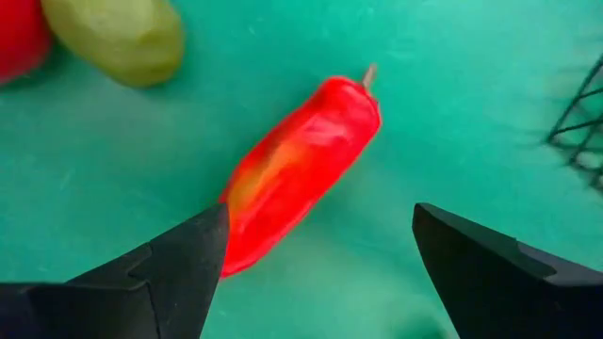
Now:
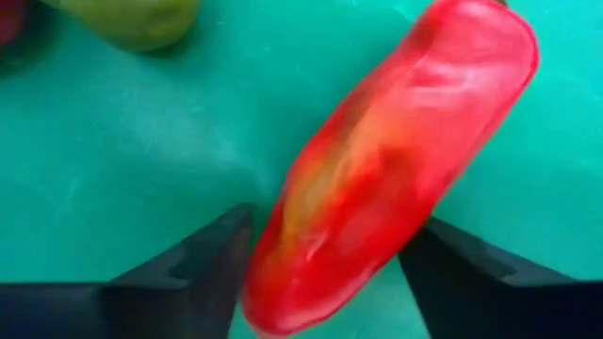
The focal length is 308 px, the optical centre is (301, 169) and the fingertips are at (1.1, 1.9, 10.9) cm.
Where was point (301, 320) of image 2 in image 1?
[236, 266]
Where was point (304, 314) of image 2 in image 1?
[238, 262]
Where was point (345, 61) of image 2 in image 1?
[277, 102]
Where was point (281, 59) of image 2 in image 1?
[234, 97]
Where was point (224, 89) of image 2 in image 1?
[193, 114]
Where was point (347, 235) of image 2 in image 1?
[266, 214]
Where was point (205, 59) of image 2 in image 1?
[181, 93]
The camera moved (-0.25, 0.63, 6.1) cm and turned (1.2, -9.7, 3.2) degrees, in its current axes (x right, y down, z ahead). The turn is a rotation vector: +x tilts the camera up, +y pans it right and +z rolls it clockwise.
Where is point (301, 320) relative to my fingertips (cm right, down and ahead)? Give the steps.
Match in image 1: (236, 266)
Lens distortion: small
Without the rotation = (236, 266) rotated by (-1.2, 9.7, -3.2) degrees = (294, 273)
Disparity in y = 273 - 320 = -47 px
Pixels from centre = 273 - 169 = 104 px
Depth = (focal length * move down - pixels from centre * move ahead) / disparity = (308 * 0.63 - 104 * 6.1) / (-47) = (194.04 - 634.4) / (-47) = -440.36 / (-47) = 9.4 cm
Right of the camera = (x - centre x) * depth / focal length = (301 - 301) * 9.4 / 308 = 0.0 cm
Down from the camera = (y - centre y) * depth / focal length = (320 - 169) * 9.4 / 308 = 4.6 cm
From the fingertips = (right, down, depth) - fingertips = (0.0, 4.6, 9.4) - (1.1, 1.9, 10.9) = (-1.1, 2.7, -1.5) cm
Between the fingers? no
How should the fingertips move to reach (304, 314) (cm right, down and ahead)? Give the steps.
Match in image 1: (238, 262)
Lens distortion: small
Without the rotation = (238, 262) rotated by (-1.2, 9.7, -3.2) degrees = (296, 269)
Disparity in y = 269 - 314 = -45 px
Pixels from centre = 269 - 169 = 100 px
Depth = (focal length * move down - pixels from centre * move ahead) / disparity = (308 * 0.63 - 100 * 6.1) / (-45) = (194.04 - 610) / (-45) = -415.96 / (-45) = 9.2 cm
Right of the camera = (x - centre x) * depth / focal length = (304 - 301) * 9.2 / 308 = 0.1 cm
Down from the camera = (y - centre y) * depth / focal length = (314 - 169) * 9.2 / 308 = 4.3 cm
From the fingertips = (right, down, depth) - fingertips = (0.1, 4.3, 9.2) - (1.1, 1.9, 10.9) = (-1.0, 2.4, -1.7) cm
Between the fingers? maybe
